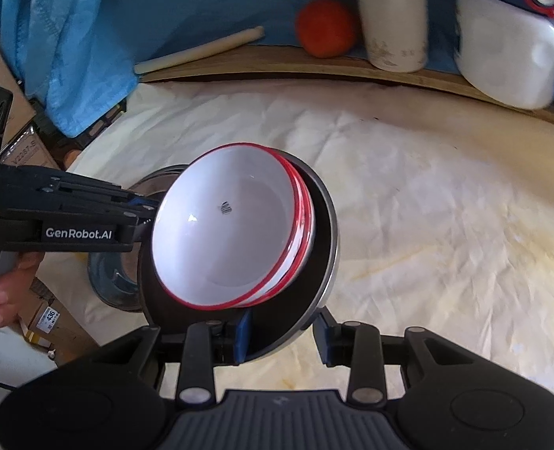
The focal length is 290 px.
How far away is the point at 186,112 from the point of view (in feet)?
1.40

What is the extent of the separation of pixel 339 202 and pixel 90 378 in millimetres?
241

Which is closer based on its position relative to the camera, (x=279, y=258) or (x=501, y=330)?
(x=279, y=258)

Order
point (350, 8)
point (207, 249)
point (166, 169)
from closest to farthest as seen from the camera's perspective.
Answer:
point (207, 249), point (350, 8), point (166, 169)

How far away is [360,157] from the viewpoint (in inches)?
11.25

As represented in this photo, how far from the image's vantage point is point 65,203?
11.2 cm

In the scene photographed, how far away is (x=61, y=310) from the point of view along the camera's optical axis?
502 mm

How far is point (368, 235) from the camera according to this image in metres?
0.24

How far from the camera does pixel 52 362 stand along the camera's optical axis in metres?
1.06

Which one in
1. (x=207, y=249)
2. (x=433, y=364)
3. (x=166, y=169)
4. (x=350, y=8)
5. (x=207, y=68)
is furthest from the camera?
(x=207, y=68)

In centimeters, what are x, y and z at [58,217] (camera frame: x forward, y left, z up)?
(10.0, 9.4, 0.4)

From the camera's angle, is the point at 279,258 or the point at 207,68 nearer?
the point at 279,258

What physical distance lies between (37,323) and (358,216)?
0.66m

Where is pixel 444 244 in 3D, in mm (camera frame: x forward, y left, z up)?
(213, -137, -15)

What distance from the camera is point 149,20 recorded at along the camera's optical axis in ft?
1.15

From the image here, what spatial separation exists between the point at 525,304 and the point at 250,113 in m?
0.38

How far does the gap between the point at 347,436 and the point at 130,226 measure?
130 mm

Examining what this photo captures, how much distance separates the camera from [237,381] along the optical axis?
0.659ft

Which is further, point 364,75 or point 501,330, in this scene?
point 364,75

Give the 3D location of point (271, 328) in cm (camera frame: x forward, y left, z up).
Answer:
(11.3, 0.2, -4.1)

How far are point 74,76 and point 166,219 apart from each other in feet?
1.29

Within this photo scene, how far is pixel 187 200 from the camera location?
0.15 metres

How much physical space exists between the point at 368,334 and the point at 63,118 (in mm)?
527
